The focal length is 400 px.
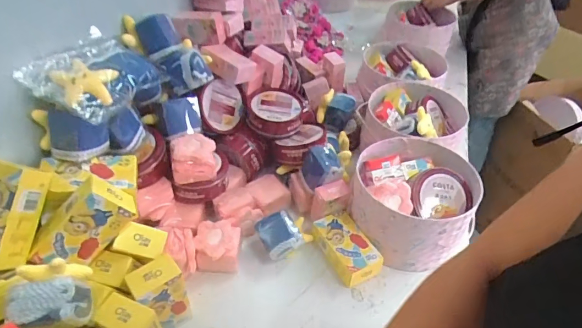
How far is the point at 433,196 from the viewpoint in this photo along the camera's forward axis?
751 mm

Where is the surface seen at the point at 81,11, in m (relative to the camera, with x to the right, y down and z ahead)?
(-0.747, -0.541, 1.438)

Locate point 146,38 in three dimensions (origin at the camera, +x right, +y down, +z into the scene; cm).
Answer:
(-27.5, -23.9, 77.0)

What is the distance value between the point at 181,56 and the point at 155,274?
382 mm

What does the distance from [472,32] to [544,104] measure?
49.5 centimetres

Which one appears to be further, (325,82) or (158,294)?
(325,82)

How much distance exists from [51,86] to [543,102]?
169.0 centimetres

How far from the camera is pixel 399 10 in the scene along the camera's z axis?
4.416ft

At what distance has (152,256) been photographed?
618 mm

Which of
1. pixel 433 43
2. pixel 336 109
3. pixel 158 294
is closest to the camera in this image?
pixel 158 294

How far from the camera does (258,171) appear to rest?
88.0 cm

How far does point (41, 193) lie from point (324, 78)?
28.60 inches

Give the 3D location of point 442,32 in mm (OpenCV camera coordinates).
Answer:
(490, -426, 1312)

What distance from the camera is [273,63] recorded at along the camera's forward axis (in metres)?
0.868

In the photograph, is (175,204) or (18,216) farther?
(175,204)

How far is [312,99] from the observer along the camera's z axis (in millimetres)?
1103

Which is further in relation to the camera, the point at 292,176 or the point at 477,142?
the point at 477,142

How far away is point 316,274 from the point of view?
2.424 ft

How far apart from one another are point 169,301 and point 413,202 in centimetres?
45.2

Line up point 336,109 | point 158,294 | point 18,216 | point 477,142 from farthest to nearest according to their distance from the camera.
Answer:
point 477,142 → point 336,109 → point 158,294 → point 18,216

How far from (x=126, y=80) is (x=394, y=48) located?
0.774m

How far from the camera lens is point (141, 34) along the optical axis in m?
0.768

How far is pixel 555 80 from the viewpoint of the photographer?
162.0cm
